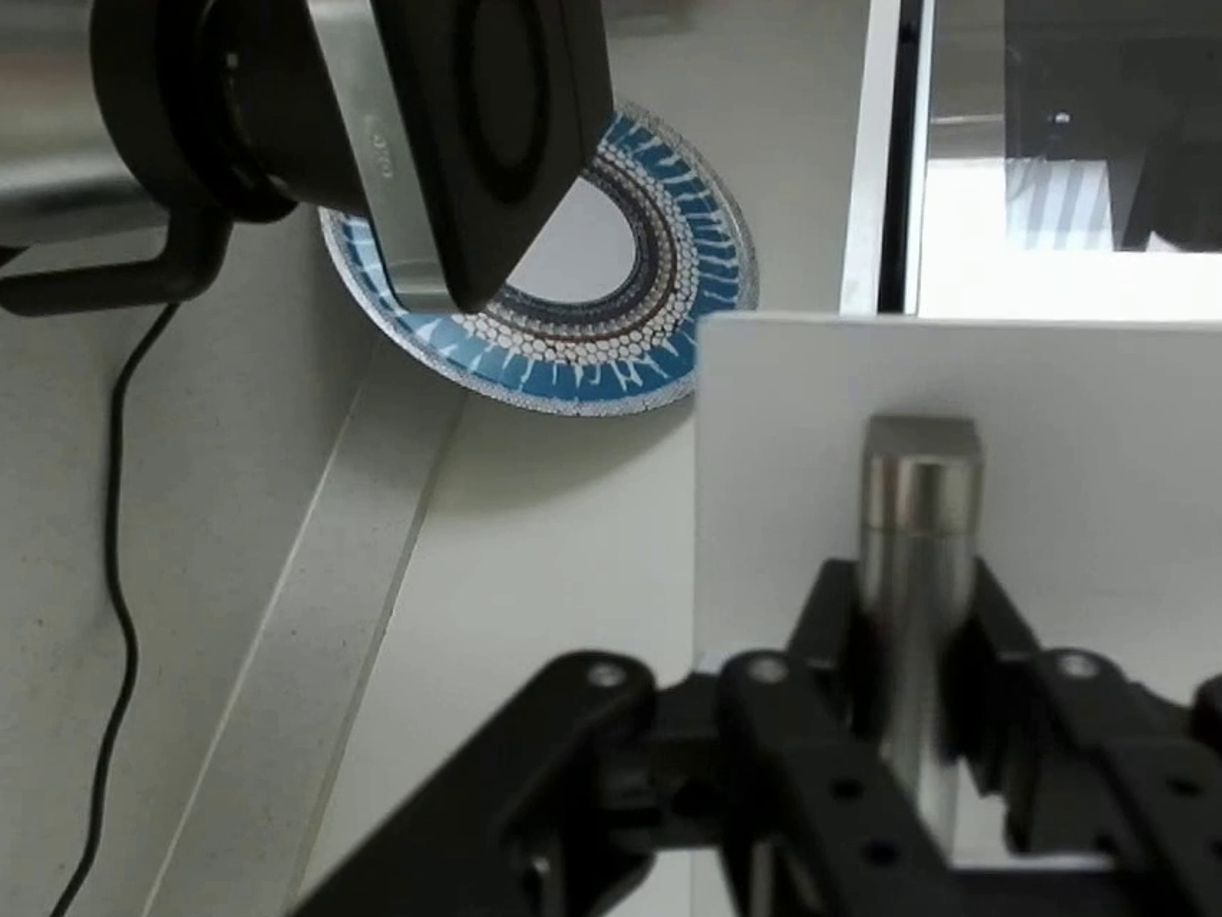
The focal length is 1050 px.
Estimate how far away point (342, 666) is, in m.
0.862
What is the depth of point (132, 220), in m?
0.524
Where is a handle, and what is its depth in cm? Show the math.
Pixel: (154, 281)
Opposite edges: (26, 316), (228, 236)
Apparent size = √((228 - 26)² + (316 - 236)²) = 217 px
Actual size ≈ 11.0 cm
Distance = focal length × actual size / apparent size = 1050 × 11.0 / 217 = 53.2 cm
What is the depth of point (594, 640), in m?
0.859
